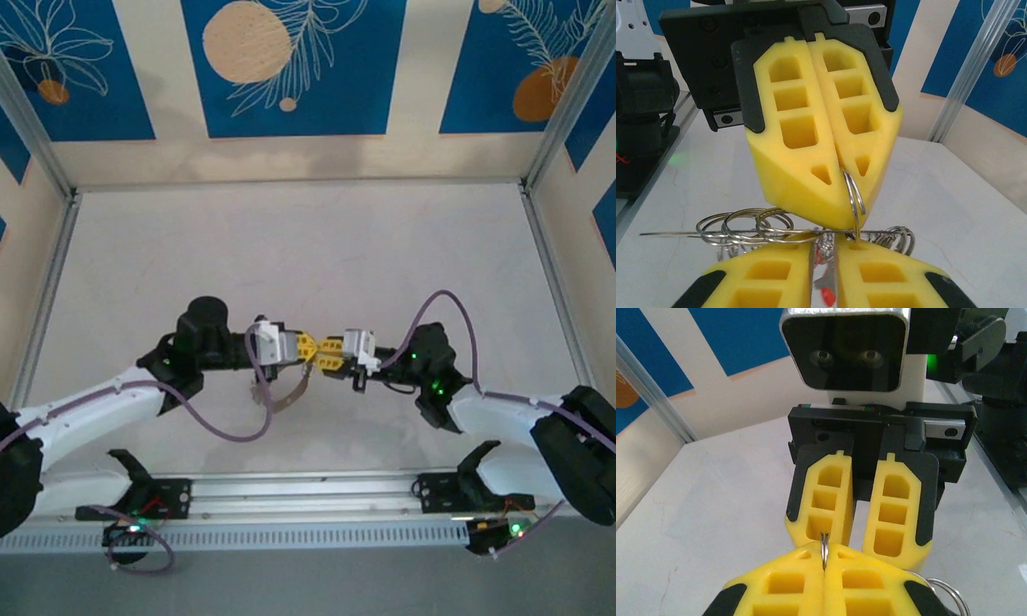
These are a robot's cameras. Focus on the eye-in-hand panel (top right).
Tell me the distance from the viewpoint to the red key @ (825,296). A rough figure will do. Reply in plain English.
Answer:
26 cm, roughly.
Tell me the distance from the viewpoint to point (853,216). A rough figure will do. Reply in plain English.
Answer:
7 cm, roughly.
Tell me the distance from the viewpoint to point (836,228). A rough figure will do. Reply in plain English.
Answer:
7 cm, roughly.
